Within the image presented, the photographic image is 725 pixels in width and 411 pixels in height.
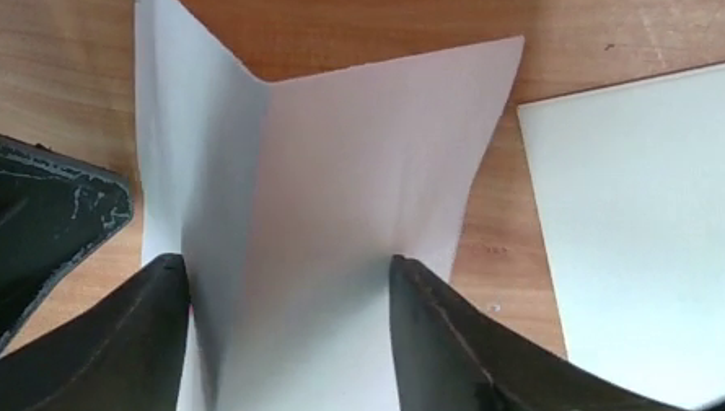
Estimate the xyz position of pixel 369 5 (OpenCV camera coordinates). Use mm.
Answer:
(1, -42, 147)

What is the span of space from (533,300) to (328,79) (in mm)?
85

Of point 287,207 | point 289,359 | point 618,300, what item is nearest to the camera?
point 287,207

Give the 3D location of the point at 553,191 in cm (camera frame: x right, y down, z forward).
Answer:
(4.1, -0.3, 15.7)

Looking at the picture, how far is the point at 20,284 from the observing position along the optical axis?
14.7 cm

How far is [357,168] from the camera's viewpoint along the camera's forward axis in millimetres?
128

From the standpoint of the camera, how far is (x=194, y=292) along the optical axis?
142 mm

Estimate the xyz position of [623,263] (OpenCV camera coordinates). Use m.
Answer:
(0.058, 0.013, 0.162)

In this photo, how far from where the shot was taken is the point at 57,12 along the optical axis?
0.524ft

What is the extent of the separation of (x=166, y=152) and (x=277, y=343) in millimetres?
47

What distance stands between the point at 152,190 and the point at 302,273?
0.054 m

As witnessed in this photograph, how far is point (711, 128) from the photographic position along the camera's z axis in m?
0.146

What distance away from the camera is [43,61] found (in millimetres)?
166

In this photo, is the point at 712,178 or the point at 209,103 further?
the point at 712,178

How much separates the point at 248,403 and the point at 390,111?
0.067 metres

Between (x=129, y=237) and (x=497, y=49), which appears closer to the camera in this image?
(x=497, y=49)

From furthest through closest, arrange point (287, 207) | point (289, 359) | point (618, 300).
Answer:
point (618, 300)
point (289, 359)
point (287, 207)

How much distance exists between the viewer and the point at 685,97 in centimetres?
14.4

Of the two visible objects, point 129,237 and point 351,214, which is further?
point 129,237

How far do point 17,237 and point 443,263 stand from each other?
0.096m

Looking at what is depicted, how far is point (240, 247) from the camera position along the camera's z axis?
0.404ft

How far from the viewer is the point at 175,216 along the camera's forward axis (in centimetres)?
14.9

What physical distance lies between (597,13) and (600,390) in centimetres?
8.5
